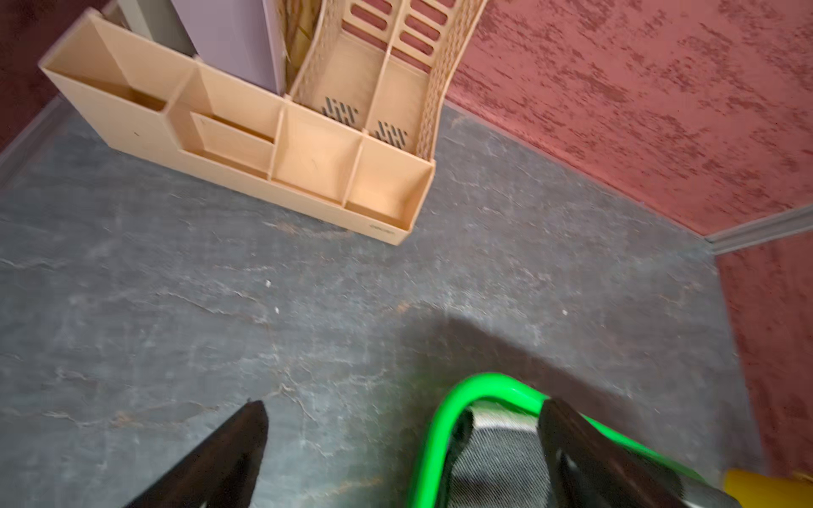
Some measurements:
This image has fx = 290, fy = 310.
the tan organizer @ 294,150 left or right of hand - Left.
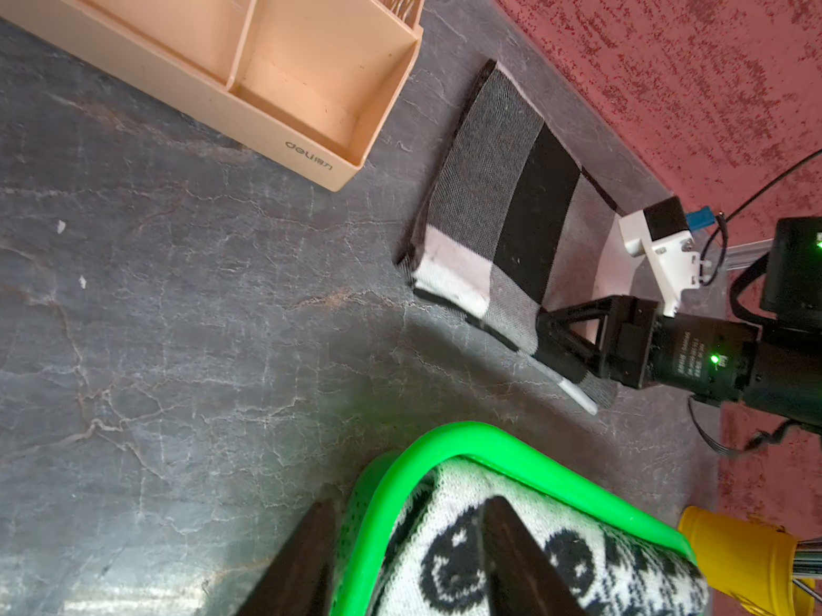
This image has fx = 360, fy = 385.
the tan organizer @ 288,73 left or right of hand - Left.
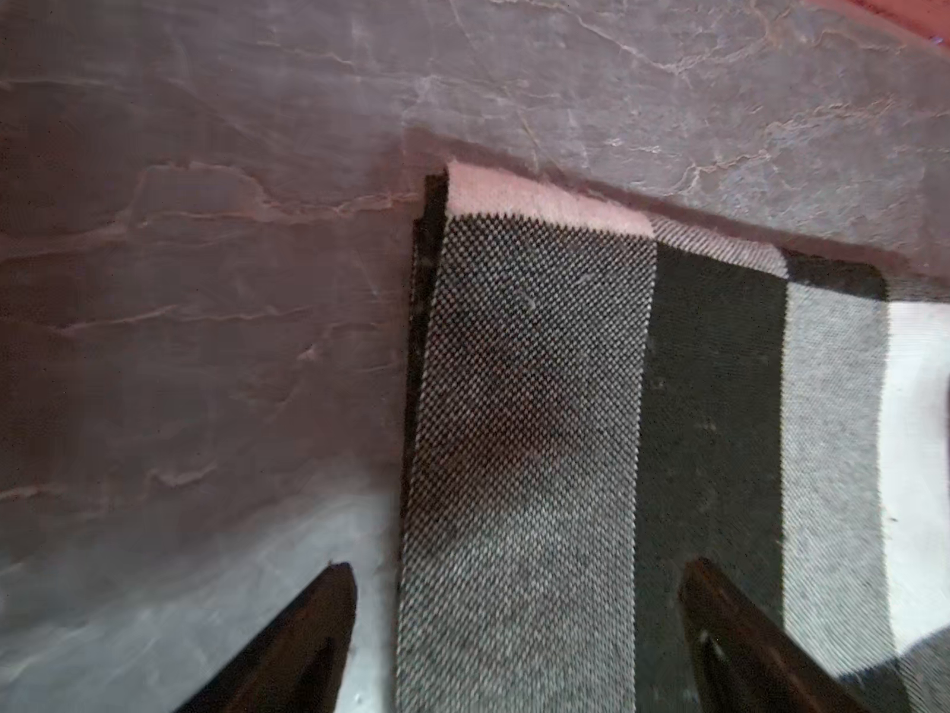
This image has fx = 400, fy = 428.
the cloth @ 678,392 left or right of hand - Right.
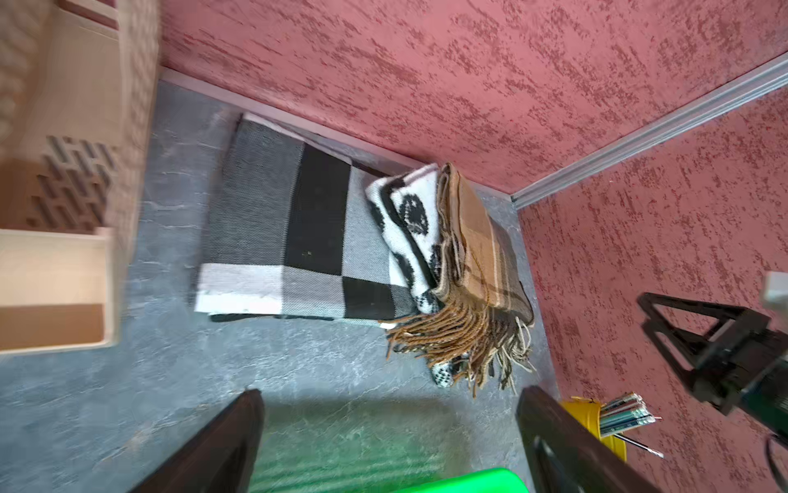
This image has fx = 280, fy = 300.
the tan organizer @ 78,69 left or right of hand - Left.
